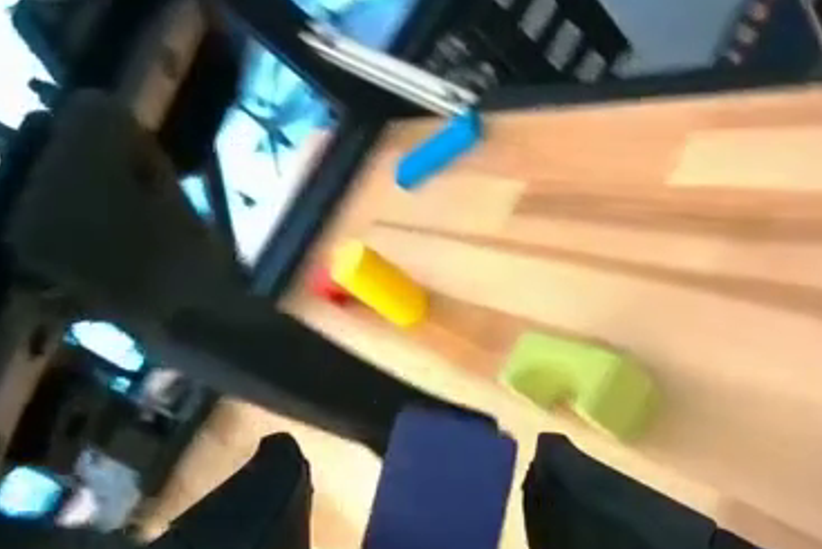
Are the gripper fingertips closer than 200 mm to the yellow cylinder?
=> No.
